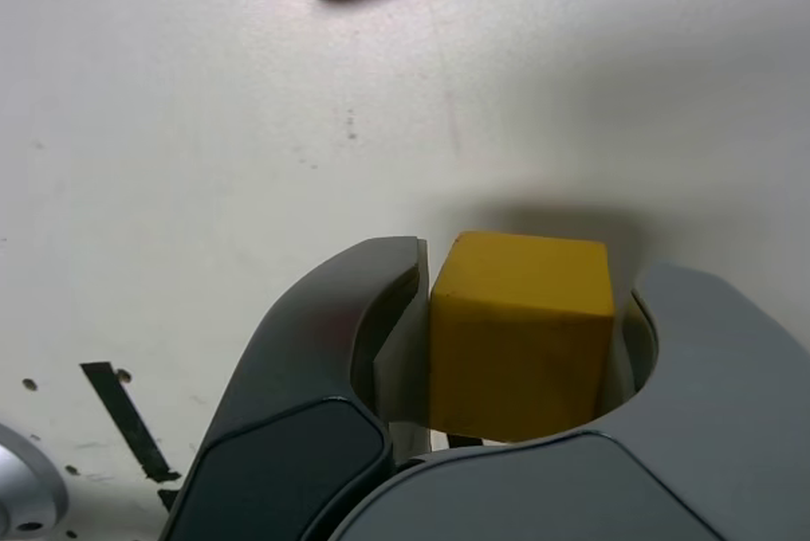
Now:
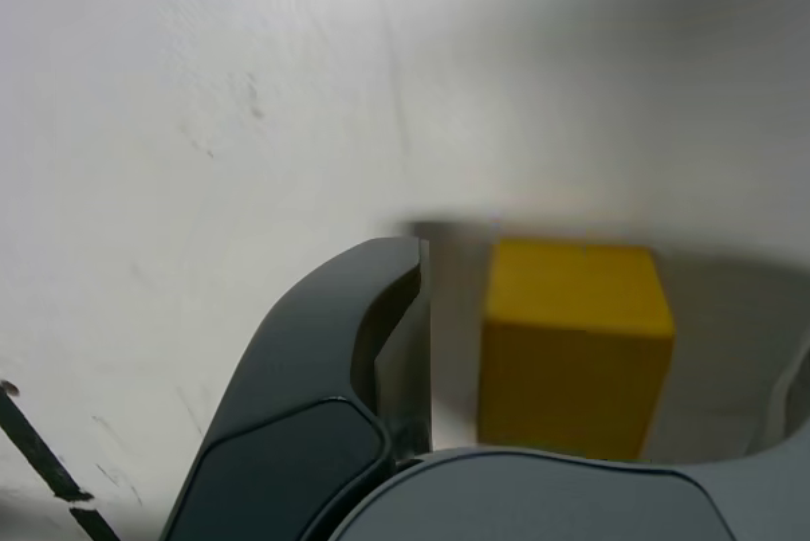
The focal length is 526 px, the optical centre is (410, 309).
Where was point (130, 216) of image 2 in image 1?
[248, 218]
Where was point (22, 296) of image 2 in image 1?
[149, 290]
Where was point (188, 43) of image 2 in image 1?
[307, 90]
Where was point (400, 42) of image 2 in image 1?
[454, 81]
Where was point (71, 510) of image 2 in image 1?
[159, 492]
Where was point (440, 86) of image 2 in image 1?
[481, 109]
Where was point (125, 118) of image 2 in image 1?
[254, 144]
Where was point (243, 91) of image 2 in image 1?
[343, 120]
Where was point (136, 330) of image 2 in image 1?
[240, 312]
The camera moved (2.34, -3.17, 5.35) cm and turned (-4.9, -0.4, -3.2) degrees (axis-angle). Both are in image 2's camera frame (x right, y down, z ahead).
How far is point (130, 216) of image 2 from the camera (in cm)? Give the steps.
Same point in image 1: (248, 218)
Lens distortion: small
Without the rotation = (248, 218) rotated by (4.9, 0.4, 3.2) degrees = (256, 162)
Disparity in x = 256 − 130 = 126 px
Pixels from centre = 256 − 410 = -154 px
Depth = (focal length × move right − pixels from centre × move ahead) ÷ disparity = (526 × 2.34 − (-154) × 5.35) ÷ 126 = (1230.84 − (-823.9)) ÷ 126 = 2054.74 ÷ 126 = 16.3 cm
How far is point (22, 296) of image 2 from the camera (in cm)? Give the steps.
Same point in image 1: (149, 290)
Lens distortion: small
Without the rotation = (149, 290) rotated by (4.9, 0.4, 3.2) degrees = (154, 230)
Disparity in x = 154 − 22 = 132 px
Pixels from centre = 154 − 410 = -256 px
Depth = (focal length × move right − pixels from centre × move ahead) ÷ disparity = (526 × 2.34 − (-256) × 5.35) ÷ 132 = (1230.84 − (-1369.6)) ÷ 132 = 2600.44 ÷ 132 = 19.7 cm
